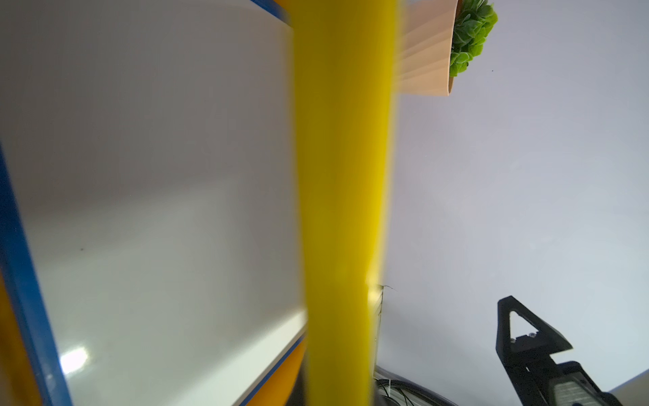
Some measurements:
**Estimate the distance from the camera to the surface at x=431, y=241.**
58.8 cm.

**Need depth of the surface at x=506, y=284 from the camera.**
52.9 cm.

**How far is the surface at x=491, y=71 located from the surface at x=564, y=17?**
12.1 cm.

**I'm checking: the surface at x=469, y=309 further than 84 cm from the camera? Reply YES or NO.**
NO.

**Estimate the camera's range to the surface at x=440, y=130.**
52.9 cm.

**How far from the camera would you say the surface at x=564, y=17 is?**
40.6 cm.

